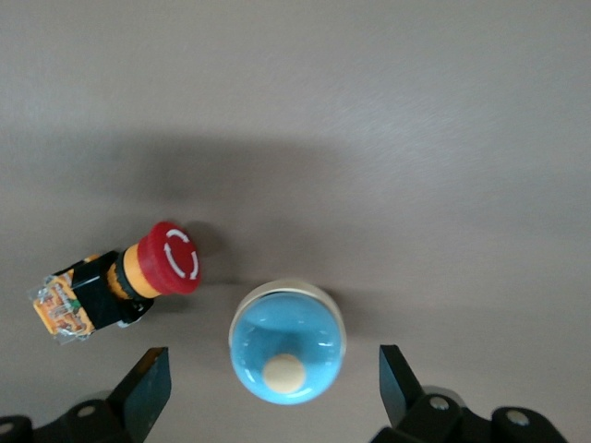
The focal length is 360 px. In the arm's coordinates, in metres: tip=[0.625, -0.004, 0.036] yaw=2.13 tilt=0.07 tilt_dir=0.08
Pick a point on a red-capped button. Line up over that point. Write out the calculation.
Red-capped button: at (167, 253)
Spot straight below the gripper: (275, 342)
Offset right in the picture ≈ -0.052 m
Offset up in the picture ≈ 0.043 m
Picture right, in the arm's axes = (cos(yaw), sin(yaw)) = (cos(2.13), sin(2.13)) = (-0.531, 0.848)
Picture up, in the arm's axes = (-sin(yaw), cos(yaw)) = (-0.848, -0.531)
Move = offset right * picture right + offset up * picture up = -0.052 * (-0.531, 0.848) + 0.043 * (-0.848, -0.531) = (-0.009, -0.067) m
Target = tip + move = (0.625, -0.004) + (-0.009, -0.067) = (0.616, -0.071) m
Length of the move = sqrt((-0.009)^2 + (-0.067)^2) = 0.068 m
Lined up before moving (within 0.02 m)? 0.068 >= 0.02, so no
